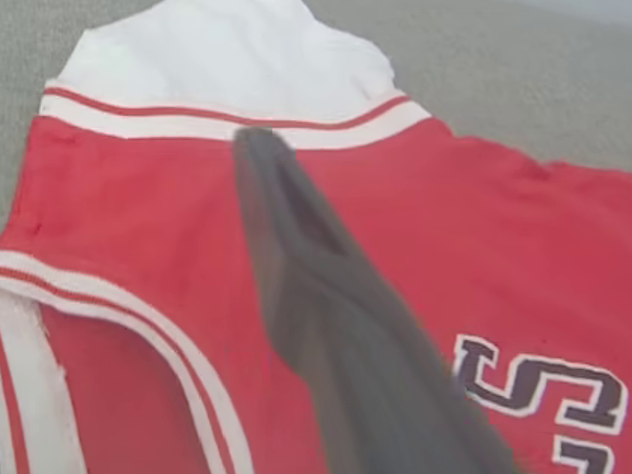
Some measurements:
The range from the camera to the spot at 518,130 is 15.2 inches.
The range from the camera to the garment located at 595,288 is 13.2 inches.
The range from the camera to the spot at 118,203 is 10.1 inches.
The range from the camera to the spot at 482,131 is 14.7 inches.
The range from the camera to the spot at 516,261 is 12.9 inches.
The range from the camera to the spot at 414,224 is 12.4 inches.
